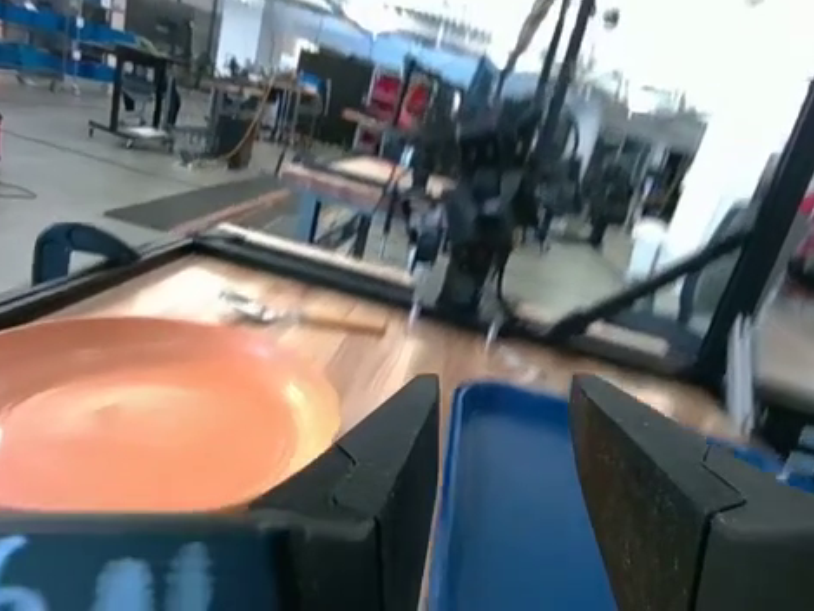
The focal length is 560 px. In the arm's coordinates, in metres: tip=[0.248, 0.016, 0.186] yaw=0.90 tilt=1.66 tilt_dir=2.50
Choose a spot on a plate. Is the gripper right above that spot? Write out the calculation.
Plate: pixel (108, 412)
Going straight down, the gripper lands: below the image
Gap right in the image ≈ -0.218 m
Gap up in the image ≈ 0.260 m
Image right, in the arm's axes = (cos(yaw), sin(yaw)) = (cos(0.90), sin(0.90)) = (0.622, 0.783)
Image up, in the arm's axes = (-sin(yaw), cos(yaw)) = (-0.783, 0.622)
Move = gap right × image right + gap up × image up = -0.218 × (0.622, 0.783) + 0.260 × (-0.783, 0.622) = (-0.339, -0.009) m
Goal = tip + move = (0.248, 0.016) + (-0.339, -0.009) = (-0.091, 0.007) m
Distance to move = √((-0.339)² + (-0.009)²) = 0.339 m
Lined up (within 0.02 m)? 0.339 ≥ 0.02, so no
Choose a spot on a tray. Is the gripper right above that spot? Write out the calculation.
Tray: pixel (511, 509)
Going straight down, the gripper lands: below the image
Gap right in the image ≈ 0.081 m
Gap up in the image ≈ 0.266 m
Image right, in the arm's axes = (cos(yaw), sin(yaw)) = (cos(0.90), sin(0.90)) = (0.622, 0.783)
Image up, in the arm's axes = (-sin(yaw), cos(yaw)) = (-0.783, 0.622)
Move = gap right × image right + gap up × image up = 0.081 × (0.622, 0.783) + 0.266 × (-0.783, 0.622) = (-0.158, 0.229) m
Goal = tip + move = (0.248, 0.016) + (-0.158, 0.229) = (0.090, 0.245) m
Distance to move = √((-0.158)² + 0.229²) = 0.278 m
Lined up (within 0.02 m)? 0.278 ≥ 0.02, so no
